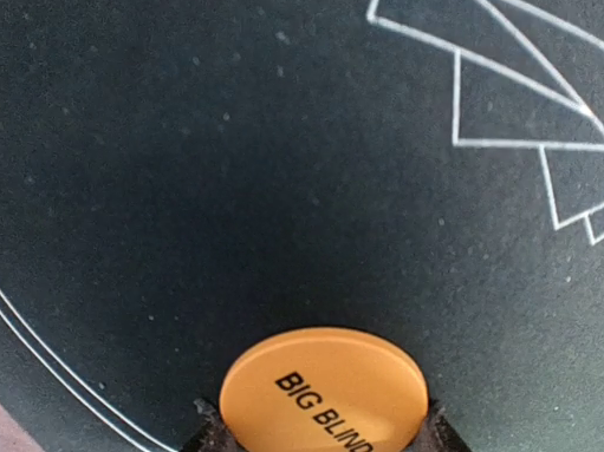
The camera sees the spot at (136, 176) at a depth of 3 in.
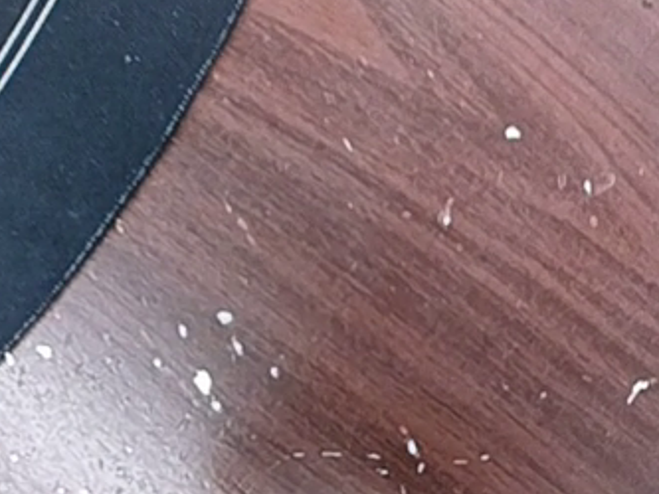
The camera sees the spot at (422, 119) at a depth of 6 in.
